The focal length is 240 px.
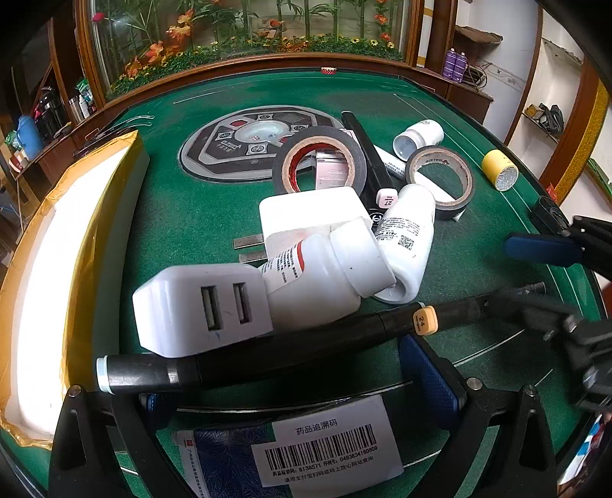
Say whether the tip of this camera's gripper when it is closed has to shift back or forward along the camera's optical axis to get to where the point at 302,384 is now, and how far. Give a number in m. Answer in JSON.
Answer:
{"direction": "back", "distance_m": 0.041}

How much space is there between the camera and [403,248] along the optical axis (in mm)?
89

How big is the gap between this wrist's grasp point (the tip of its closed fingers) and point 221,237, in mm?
70

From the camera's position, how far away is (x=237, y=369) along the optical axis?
0.210 feet

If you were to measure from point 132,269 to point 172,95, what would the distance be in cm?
50.9

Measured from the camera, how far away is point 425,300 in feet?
0.357

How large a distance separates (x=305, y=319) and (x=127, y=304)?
0.108m

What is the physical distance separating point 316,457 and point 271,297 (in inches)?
2.31

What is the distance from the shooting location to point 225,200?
15.1 cm

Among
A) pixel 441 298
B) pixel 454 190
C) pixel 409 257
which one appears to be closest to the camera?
pixel 409 257

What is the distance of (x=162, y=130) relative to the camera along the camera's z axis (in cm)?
24.5

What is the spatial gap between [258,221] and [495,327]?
15.5cm

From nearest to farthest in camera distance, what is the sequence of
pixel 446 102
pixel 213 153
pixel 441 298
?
pixel 441 298 < pixel 213 153 < pixel 446 102

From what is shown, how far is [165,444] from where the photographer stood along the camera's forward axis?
6.9 centimetres

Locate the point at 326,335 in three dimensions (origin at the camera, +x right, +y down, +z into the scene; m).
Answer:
(0.008, 0.023, 0.076)

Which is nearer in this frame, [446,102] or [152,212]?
[152,212]

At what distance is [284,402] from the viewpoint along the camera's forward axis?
3.36 inches

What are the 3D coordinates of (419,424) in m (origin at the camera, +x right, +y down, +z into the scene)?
(0.051, 0.070, 0.076)

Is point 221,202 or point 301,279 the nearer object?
point 301,279

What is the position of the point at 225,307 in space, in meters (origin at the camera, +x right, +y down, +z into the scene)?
(-0.021, 0.011, 0.060)

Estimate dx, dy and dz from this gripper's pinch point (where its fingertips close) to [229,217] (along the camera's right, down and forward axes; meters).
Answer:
(-0.046, -0.065, 0.011)

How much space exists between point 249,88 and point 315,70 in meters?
0.207

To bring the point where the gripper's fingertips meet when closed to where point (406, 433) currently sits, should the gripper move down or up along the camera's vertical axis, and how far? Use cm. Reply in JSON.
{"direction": "down", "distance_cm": 3.7}

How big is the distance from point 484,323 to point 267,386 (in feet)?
0.387

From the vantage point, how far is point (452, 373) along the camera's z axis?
2.60 inches

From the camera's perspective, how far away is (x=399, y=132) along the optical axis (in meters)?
0.216

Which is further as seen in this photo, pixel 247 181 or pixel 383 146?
pixel 383 146
